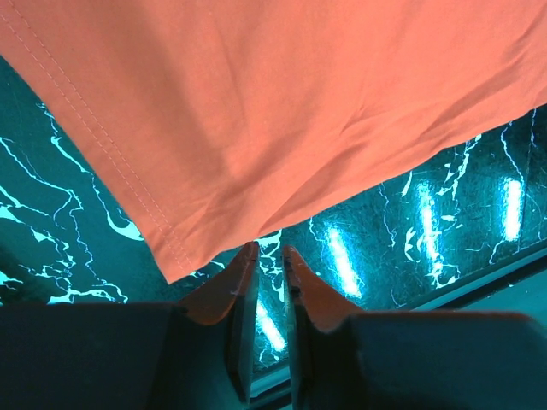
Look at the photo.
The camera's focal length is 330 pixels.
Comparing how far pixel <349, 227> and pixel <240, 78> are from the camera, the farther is pixel <349, 227>.
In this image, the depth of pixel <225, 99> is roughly 17 centimetres.
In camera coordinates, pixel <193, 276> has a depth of 23 centimetres.
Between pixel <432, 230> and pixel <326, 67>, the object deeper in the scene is pixel <432, 230>.
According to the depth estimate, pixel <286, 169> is 20 centimetres from the camera.
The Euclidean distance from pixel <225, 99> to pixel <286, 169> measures 5 centimetres.
